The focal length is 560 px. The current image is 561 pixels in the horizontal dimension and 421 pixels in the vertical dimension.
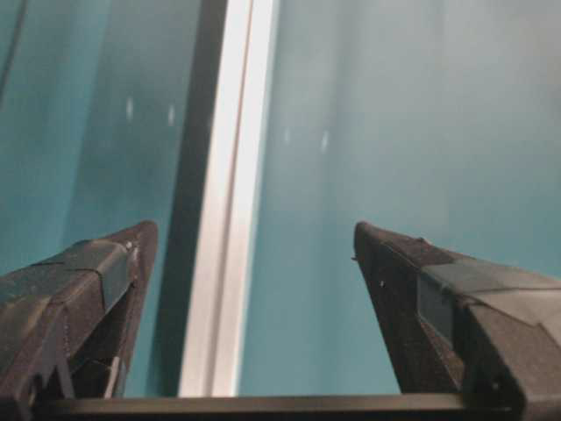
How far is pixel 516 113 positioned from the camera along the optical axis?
0.502 m

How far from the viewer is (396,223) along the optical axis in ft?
1.454

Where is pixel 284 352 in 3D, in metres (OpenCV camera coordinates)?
(0.010, 0.104, 0.398)

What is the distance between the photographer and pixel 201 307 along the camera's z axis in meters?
0.352

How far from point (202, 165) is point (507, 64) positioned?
0.307 m

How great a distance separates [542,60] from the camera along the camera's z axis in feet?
1.731

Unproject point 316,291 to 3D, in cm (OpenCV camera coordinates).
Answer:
(3.4, 6.3, 41.4)

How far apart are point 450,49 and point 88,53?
322 mm

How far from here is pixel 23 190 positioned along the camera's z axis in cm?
40.6

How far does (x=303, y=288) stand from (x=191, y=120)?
0.511 feet

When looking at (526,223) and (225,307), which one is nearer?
(225,307)

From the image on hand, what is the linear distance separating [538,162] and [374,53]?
0.173 metres

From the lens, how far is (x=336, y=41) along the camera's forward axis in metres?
0.497

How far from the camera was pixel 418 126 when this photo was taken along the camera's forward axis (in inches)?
18.87

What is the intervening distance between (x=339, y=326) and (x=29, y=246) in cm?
22.9

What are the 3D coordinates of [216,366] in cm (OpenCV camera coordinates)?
(-3.3, 9.7, 33.8)

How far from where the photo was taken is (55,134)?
1.397 ft

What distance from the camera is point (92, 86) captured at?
1.463ft

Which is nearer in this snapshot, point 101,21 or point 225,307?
point 225,307

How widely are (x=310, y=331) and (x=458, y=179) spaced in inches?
7.19
